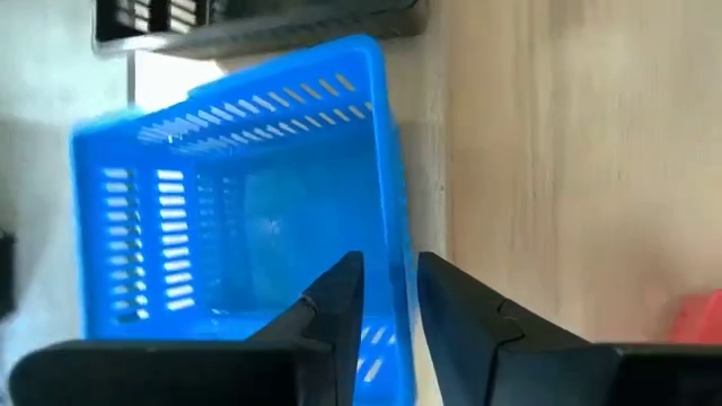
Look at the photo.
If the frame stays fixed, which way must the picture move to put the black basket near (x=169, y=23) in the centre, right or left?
Right
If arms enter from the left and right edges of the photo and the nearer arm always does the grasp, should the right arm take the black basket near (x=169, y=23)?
No
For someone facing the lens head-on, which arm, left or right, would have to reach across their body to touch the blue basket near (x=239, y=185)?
Left
